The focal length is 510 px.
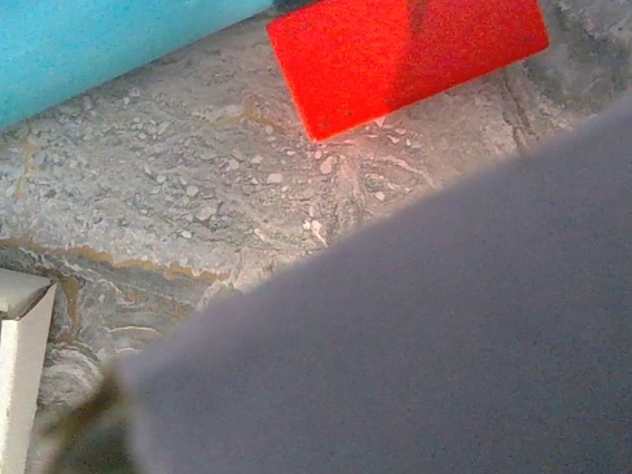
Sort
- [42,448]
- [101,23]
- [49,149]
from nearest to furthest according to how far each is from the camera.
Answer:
[101,23] → [49,149] → [42,448]

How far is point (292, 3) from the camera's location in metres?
0.116

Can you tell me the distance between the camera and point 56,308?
0.510ft

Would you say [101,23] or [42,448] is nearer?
[101,23]

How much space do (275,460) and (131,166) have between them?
108 mm

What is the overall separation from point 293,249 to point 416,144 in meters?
0.048

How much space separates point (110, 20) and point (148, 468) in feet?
0.303

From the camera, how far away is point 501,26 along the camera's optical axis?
113 millimetres

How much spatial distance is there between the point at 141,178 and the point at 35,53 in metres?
0.046

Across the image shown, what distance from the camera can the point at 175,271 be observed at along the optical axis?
0.155 meters

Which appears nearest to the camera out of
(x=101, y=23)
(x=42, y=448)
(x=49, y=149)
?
(x=101, y=23)

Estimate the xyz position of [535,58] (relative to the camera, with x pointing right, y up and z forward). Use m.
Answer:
(0.063, 0.051, 0.145)

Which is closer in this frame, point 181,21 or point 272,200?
point 181,21

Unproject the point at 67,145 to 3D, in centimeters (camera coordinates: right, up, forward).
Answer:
(-7.2, 2.6, 14.3)

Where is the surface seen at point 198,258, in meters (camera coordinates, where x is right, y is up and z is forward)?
(-0.036, -0.006, 0.154)

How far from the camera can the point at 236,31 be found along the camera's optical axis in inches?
5.43

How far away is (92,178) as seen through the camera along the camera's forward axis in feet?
0.479

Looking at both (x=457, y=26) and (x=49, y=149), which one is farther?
(x=49, y=149)

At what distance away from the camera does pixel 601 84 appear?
0.486ft

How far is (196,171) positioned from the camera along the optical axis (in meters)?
0.147

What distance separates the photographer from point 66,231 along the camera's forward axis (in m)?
0.150

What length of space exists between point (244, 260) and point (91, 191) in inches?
1.95

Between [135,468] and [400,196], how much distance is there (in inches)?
4.34
